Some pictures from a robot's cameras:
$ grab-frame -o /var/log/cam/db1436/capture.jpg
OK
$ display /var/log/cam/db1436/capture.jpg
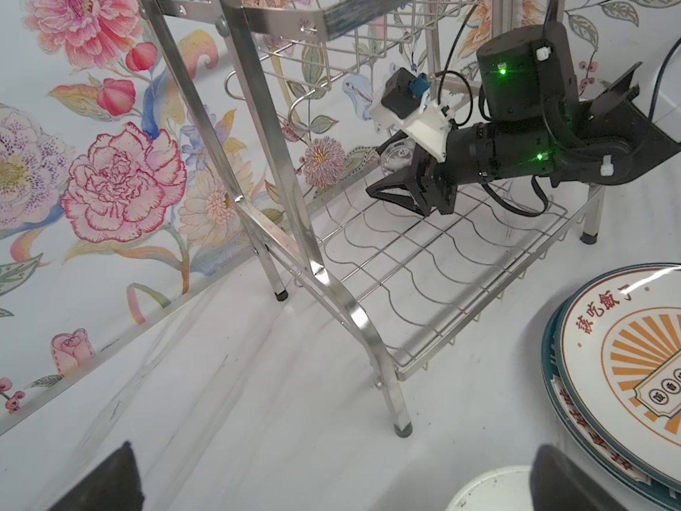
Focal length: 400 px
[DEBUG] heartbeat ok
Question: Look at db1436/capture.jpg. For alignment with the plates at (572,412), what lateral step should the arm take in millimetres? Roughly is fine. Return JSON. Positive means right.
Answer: {"right_mm": 193}

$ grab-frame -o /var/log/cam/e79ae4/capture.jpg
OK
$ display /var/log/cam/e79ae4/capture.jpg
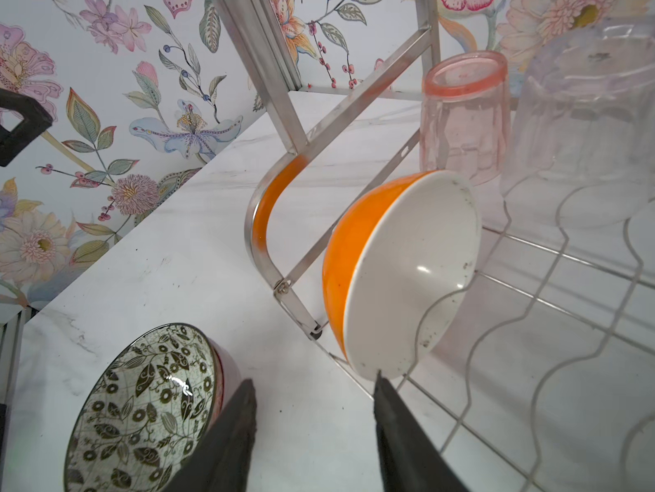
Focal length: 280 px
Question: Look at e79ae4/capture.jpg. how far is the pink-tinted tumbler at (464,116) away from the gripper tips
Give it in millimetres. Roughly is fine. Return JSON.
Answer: {"estimate_mm": 209}

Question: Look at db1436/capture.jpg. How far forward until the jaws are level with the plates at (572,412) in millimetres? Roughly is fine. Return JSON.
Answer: {"estimate_mm": 166}

